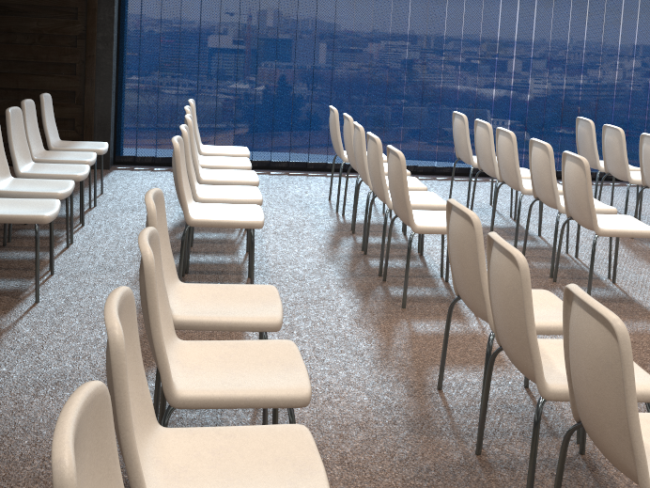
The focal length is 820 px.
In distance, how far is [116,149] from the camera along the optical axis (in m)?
8.78

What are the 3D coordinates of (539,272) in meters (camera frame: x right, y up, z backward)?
(1.47, -0.18, -5.74)

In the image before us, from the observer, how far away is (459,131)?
23.9 ft

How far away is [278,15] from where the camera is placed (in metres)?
8.51

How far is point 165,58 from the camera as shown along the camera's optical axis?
849cm

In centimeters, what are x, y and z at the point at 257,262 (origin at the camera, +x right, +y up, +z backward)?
(-45, -12, -557)

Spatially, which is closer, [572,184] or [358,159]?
[572,184]

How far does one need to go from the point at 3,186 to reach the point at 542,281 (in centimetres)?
354

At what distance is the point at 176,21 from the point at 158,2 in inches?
10.5

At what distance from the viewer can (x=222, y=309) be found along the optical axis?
330 centimetres

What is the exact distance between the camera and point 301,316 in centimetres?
463

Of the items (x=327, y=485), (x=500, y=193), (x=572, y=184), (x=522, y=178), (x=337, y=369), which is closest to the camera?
(x=327, y=485)

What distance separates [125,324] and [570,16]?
8.21m

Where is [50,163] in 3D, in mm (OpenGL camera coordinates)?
(-2074, 610, -6204)

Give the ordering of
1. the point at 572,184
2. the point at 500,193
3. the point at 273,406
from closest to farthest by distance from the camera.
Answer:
the point at 273,406 → the point at 572,184 → the point at 500,193

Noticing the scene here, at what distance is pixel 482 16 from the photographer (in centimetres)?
897

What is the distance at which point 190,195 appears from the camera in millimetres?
4987

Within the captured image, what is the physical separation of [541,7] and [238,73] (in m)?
3.45

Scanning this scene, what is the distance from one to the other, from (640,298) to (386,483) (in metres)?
2.90

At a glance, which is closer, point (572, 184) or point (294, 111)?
point (572, 184)

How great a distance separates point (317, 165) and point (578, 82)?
3.12 meters

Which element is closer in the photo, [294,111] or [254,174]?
[254,174]

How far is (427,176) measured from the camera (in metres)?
9.24
